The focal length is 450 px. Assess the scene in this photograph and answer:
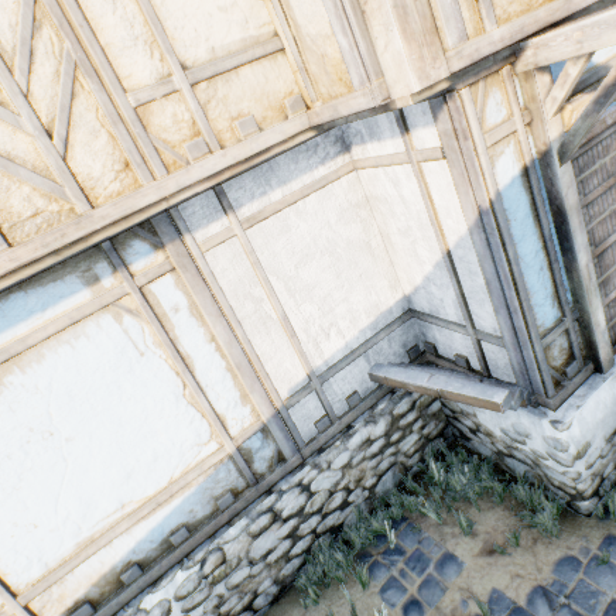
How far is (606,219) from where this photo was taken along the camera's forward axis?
3.88m

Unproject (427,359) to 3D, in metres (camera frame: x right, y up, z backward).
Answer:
(1.41, -0.58, -5.36)

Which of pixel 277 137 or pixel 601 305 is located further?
pixel 601 305

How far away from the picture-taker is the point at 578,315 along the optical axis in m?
3.98

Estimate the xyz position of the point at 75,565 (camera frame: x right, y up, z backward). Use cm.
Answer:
(-192, -211, -402)

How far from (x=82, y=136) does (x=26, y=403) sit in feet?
6.88

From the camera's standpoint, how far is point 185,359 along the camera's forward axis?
409 centimetres

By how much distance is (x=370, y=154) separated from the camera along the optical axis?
4.13 meters

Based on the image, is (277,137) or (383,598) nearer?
(277,137)

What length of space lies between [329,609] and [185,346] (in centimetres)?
283

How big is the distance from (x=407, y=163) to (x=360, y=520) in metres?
3.64

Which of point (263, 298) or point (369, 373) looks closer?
point (263, 298)

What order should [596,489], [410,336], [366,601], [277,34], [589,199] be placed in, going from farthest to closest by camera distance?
1. [410,336]
2. [366,601]
3. [596,489]
4. [589,199]
5. [277,34]

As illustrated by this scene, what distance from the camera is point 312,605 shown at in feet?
15.3

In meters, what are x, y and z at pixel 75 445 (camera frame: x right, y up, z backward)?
(-1.88, -1.09, -3.84)

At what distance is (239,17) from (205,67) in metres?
0.47

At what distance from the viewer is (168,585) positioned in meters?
4.31

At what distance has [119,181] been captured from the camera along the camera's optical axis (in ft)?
9.86

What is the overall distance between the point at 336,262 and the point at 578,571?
3.34 metres

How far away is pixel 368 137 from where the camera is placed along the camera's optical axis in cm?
402

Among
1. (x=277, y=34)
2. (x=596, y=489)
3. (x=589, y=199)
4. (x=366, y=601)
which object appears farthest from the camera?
(x=366, y=601)

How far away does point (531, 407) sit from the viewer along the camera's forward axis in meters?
4.19

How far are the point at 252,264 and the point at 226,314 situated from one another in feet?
1.66
